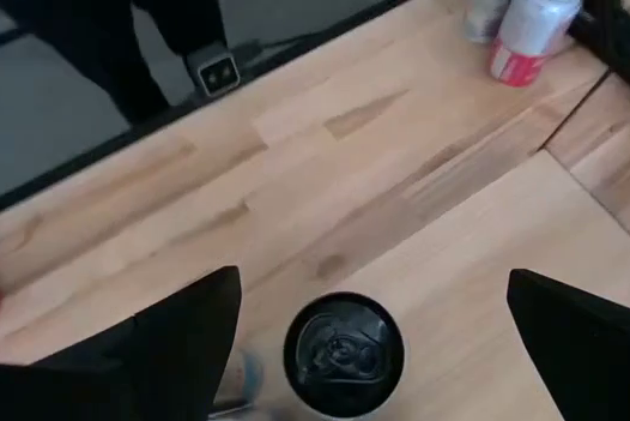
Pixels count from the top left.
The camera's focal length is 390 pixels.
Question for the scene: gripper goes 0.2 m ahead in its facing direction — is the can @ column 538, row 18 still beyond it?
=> Yes
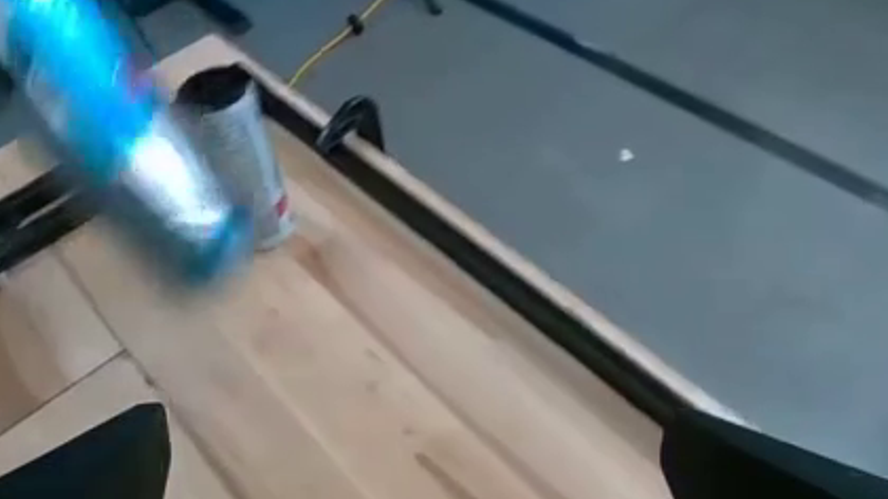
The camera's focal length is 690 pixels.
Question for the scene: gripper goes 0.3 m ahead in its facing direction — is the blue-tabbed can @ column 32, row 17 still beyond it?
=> No
